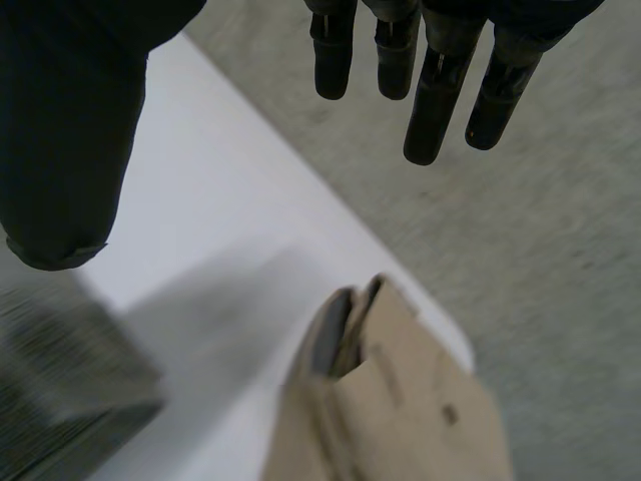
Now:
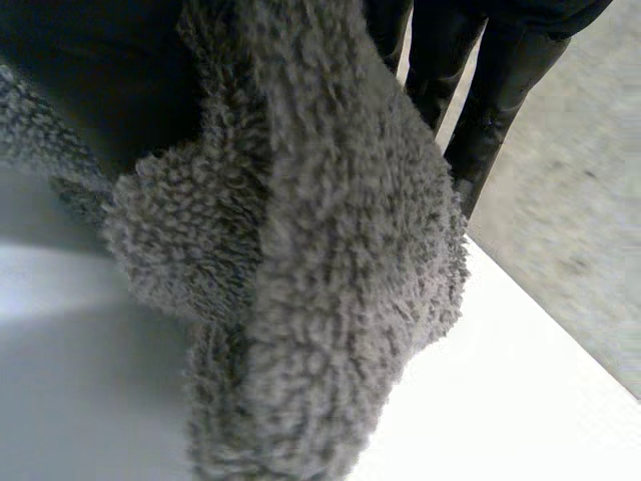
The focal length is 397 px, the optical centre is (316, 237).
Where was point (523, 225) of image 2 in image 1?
[280, 80]
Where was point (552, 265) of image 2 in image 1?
[302, 115]
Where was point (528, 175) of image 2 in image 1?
[281, 31]
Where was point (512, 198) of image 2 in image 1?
[270, 54]
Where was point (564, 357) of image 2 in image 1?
[273, 185]
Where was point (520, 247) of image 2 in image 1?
[279, 100]
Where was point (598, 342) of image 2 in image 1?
[335, 178]
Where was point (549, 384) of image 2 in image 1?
[211, 197]
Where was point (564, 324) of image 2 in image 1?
[313, 165]
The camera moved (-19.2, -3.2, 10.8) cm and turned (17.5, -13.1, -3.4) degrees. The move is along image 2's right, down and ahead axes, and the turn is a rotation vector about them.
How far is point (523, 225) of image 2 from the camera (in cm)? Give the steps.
Same point in image 1: (280, 80)
Lens distortion: small
Without the rotation = (280, 80) rotated by (-17.5, 13.1, 3.4) degrees = (377, 209)
Parallax in x = 377 − 523 = -146 px
Pixels from centre = 377 − 316 = 61 px
Depth = (focal length × move right − pixels from centre × move ahead) / parallax = (397 × (-19.2) − 61 × 10.8) / (-146) = (-7622.4 − 658.8) / (-146) = -8281.2 / (-146) = 56.7 cm
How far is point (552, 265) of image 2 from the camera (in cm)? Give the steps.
Same point in image 1: (302, 115)
Lens distortion: small
Without the rotation = (302, 115) rotated by (-17.5, 13.1, 3.4) degrees = (397, 241)
Parallax in x = 397 − 552 = -155 px
Pixels from centre = 397 − 316 = 81 px
Depth = (focal length × move right − pixels from centre × move ahead) / parallax = (397 × (-19.2) − 81 × 10.8) / (-155) = (-7622.4 − 874.8) / (-155) = -8497.2 / (-155) = 54.8 cm
